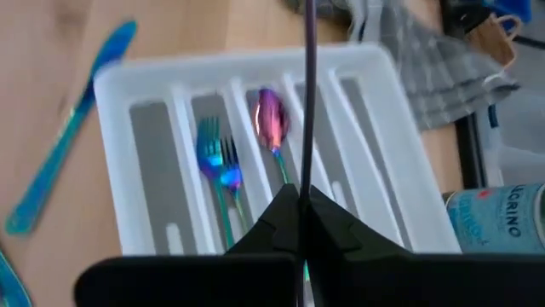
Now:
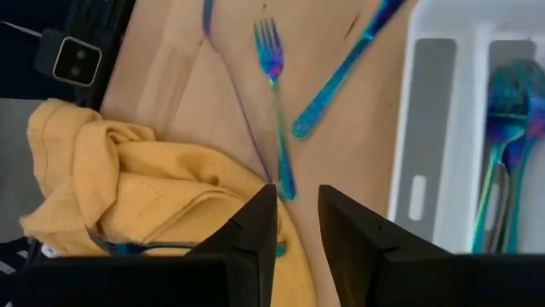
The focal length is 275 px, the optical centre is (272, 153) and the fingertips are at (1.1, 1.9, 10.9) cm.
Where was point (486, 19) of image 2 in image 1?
[177, 80]
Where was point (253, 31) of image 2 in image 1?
out of view
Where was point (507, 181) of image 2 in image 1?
[237, 202]
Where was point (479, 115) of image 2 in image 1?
[190, 154]
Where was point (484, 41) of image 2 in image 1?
[182, 98]
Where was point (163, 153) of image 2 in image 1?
out of view
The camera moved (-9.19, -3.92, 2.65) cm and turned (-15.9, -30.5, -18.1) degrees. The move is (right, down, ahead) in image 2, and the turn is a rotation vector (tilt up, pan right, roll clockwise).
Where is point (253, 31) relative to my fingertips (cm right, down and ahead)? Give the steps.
Same point in image 1: out of view, so can't triangulate
Estimated depth ≈ 28.0 cm
Right of the camera = (x - centre x) * depth / focal length = (253 - 272) * 28.0 / 275 = -1.9 cm
Down from the camera = (y - centre y) * depth / focal length = (31 - 153) * 28.0 / 275 = -12.4 cm
From the fingertips = (right, down, depth) - fingertips = (-1.9, -12.4, 28.0) - (1.1, 1.9, 10.9) = (-3.0, -14.3, 17.1) cm
Between the fingers? no
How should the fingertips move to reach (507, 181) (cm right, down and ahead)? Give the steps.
Same point in image 1: (237, 202)
Lens distortion: small
Corrected for the turn = (237, 202) rotated by (15.9, 30.5, 18.1) degrees = (386, 136)
Parallax in x = 386 - 507 = -121 px
Pixels from centre = 386 - 272 = 114 px
Depth = (focal length * move right - pixels from centre * move ahead) / parallax = (275 * (-9.19) - 114 * 2.65) / (-121) = (-2527.25 - 302.1) / (-121) = -2829.35 / (-121) = 23.4 cm
Right of the camera ≈ 20.2 cm
Down from the camera ≈ 2.4 cm
From the fingertips = (right, down, depth) - fingertips = (20.2, 2.4, 23.4) - (1.1, 1.9, 10.9) = (19.1, 0.5, 12.5) cm
Between the fingers? no
